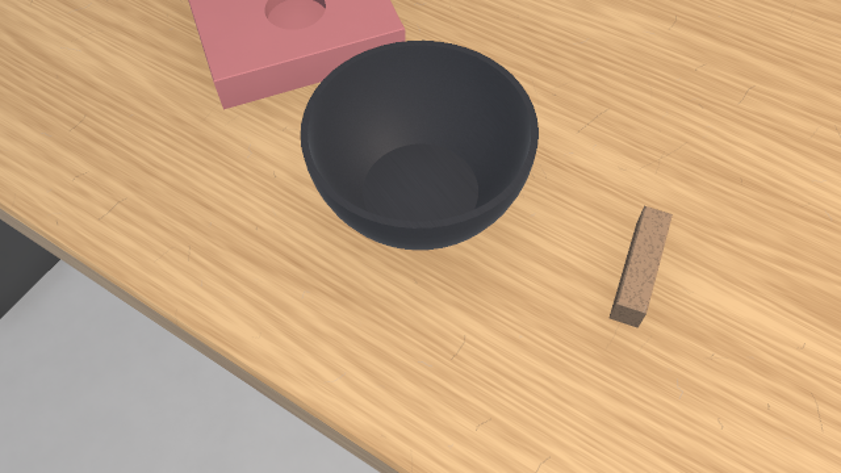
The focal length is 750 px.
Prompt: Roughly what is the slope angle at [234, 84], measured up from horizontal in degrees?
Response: 90

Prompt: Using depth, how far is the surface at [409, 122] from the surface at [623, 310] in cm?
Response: 14.0

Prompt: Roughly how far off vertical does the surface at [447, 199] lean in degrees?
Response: 90

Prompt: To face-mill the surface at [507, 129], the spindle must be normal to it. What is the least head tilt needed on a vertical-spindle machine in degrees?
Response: 71

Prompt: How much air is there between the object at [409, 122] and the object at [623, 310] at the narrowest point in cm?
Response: 5.7

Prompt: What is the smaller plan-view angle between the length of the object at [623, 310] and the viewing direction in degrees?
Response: 23

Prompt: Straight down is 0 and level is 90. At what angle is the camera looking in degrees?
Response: 31

